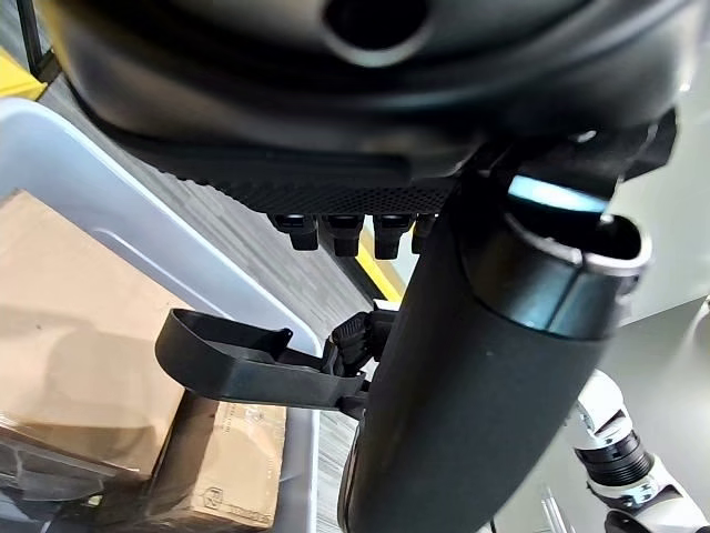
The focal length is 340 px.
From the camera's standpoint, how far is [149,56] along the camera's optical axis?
0.163ft

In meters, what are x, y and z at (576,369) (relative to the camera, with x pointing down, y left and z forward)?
(0.018, -0.044, 0.071)

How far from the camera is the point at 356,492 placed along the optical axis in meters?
0.111

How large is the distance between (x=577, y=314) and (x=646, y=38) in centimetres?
4.4

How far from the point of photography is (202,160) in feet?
0.208

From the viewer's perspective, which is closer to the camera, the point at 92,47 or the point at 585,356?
the point at 92,47

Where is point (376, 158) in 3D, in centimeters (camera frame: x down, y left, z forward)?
(-2.3, -0.1, 6.1)

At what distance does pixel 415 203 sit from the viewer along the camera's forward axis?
0.276 feet

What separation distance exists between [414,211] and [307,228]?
56 mm

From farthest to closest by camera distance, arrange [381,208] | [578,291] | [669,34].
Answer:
1. [381,208]
2. [578,291]
3. [669,34]

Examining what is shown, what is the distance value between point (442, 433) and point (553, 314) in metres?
0.043

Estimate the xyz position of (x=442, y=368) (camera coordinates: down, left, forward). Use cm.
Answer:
(2.0, -1.7, 8.0)

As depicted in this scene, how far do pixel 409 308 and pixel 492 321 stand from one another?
23 millimetres

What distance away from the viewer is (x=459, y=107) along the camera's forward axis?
0.172 feet

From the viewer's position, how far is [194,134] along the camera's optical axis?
0.059 metres

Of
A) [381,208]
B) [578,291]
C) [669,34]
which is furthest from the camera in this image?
[381,208]

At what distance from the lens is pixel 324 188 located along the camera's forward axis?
0.257 ft

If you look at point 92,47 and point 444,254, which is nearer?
point 92,47

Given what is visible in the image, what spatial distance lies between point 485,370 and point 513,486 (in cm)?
4.0

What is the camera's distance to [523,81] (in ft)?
0.161

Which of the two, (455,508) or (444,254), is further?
(455,508)

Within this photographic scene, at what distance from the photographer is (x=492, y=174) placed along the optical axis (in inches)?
2.41

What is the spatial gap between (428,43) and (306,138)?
24 mm
